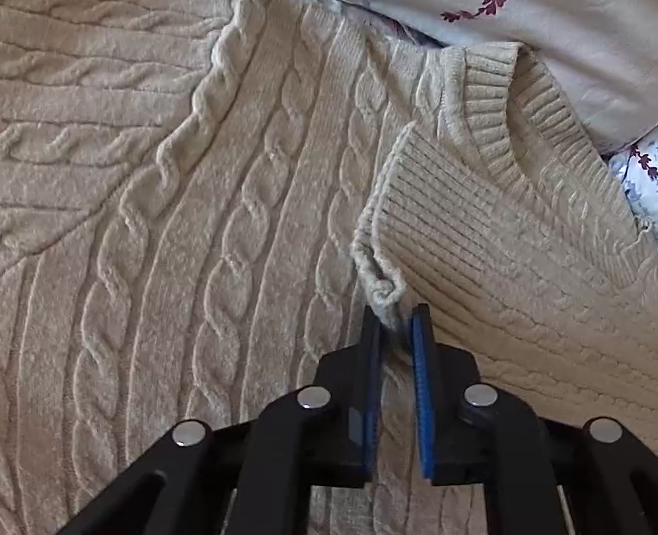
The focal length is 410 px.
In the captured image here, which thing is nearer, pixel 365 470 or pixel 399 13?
pixel 365 470

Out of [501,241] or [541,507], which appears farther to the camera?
[501,241]

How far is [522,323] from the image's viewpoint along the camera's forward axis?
0.486 feet

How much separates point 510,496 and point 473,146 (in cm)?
14.3

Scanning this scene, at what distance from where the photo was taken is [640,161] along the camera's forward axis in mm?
202

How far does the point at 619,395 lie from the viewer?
0.560 ft

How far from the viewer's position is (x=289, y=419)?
2.88 inches

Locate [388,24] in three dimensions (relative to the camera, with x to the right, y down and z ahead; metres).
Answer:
(0.024, -0.111, 0.161)

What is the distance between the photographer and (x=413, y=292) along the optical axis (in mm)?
124

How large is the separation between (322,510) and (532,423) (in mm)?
66

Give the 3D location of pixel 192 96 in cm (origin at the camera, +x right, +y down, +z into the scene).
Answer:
(-4.2, -4.8, 10.7)

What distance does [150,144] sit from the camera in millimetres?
101

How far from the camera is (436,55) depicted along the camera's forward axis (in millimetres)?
149

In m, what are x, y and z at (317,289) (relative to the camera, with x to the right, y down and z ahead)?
(-0.003, 0.006, 0.117)

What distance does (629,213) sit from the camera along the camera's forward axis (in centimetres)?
21.3

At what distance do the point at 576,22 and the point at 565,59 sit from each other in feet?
0.072

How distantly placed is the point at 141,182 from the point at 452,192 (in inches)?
4.32

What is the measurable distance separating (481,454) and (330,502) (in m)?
0.057

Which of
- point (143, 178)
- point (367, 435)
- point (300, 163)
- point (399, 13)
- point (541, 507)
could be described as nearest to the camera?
point (541, 507)

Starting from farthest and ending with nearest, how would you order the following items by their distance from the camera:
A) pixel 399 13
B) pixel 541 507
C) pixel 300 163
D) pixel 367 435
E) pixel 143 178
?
pixel 399 13, pixel 300 163, pixel 143 178, pixel 367 435, pixel 541 507

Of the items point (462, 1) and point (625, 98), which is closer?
point (462, 1)

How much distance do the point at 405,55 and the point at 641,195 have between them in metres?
0.188

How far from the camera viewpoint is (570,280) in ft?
0.567
